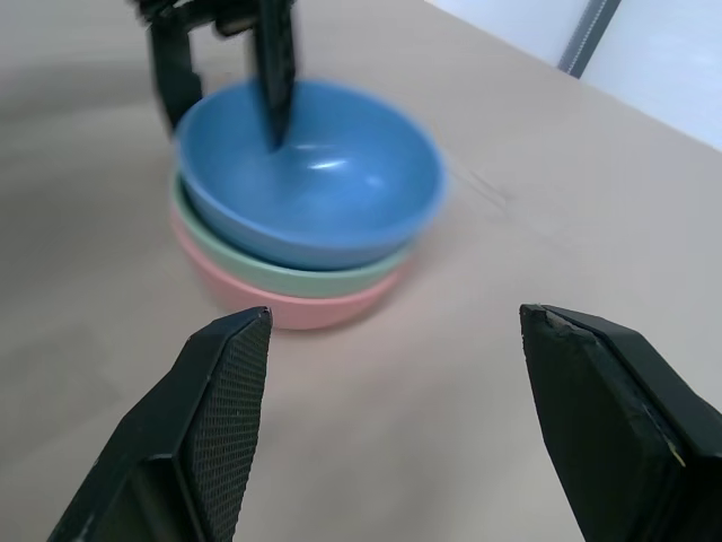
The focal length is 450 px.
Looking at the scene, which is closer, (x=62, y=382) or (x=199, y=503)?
(x=199, y=503)

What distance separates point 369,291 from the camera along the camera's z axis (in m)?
0.227

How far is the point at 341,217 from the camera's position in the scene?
0.287 meters

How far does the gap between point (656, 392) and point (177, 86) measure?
0.261 m

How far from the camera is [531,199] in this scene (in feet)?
1.327

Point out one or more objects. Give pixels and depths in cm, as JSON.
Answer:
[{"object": "green bowl", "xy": [243, 256], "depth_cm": 20.3}, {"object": "pink bowl", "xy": [282, 305], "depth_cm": 21.5}]

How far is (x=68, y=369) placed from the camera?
222 millimetres

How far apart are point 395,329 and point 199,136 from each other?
15.6cm

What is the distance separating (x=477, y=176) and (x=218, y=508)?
0.390 meters

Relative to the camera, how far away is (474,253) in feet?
1.103

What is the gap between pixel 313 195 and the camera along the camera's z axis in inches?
11.51

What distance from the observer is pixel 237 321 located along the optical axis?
0.088 meters

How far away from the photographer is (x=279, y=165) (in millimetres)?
285

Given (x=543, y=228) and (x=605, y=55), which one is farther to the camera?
(x=605, y=55)

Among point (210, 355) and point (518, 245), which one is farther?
point (518, 245)

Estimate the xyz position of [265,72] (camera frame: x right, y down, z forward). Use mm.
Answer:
(-44, -99, 224)

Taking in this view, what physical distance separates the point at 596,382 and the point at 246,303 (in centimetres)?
17.7

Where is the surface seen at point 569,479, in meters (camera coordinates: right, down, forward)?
(0.037, 0.036, 0.076)
